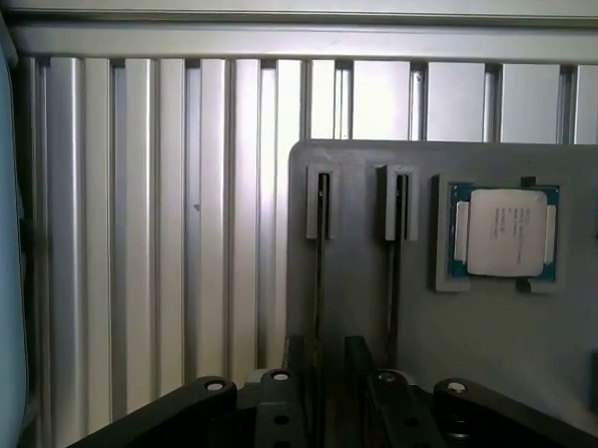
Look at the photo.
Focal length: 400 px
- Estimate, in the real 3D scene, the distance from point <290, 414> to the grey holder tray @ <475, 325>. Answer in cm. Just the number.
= 15.1
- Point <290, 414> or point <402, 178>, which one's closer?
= point <290, 414>
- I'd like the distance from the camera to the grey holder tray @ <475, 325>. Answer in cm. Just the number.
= 20.5
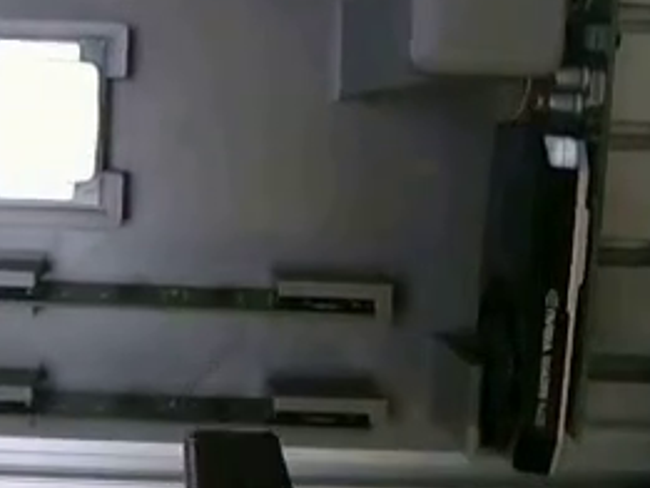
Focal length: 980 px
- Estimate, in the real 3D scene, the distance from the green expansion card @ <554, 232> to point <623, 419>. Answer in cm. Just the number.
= 12.0
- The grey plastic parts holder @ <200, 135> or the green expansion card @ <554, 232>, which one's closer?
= green expansion card
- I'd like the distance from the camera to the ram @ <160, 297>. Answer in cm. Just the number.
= 31.9
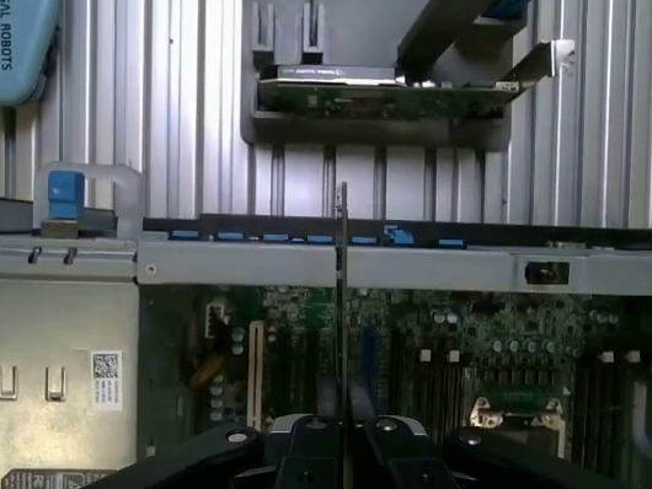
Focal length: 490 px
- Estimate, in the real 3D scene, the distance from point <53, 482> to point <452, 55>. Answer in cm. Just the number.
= 36.6
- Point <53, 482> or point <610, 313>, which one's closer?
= point <53, 482>
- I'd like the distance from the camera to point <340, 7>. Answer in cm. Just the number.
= 36.1
